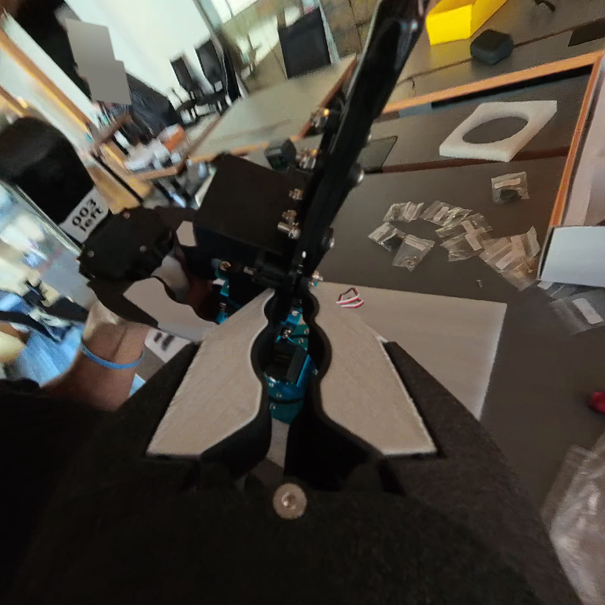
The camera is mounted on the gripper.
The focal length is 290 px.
range to pixel (x=578, y=468)	25.0 centimeters
pixel (x=564, y=284)-to-yellow box at (x=467, y=10) depth gap	85.7 centimeters
the white foam square at (x=498, y=130) to the yellow box at (x=467, y=10) straight line	110.8 centimeters
depth reading for pixel (x=11, y=134)	15.8 centimeters
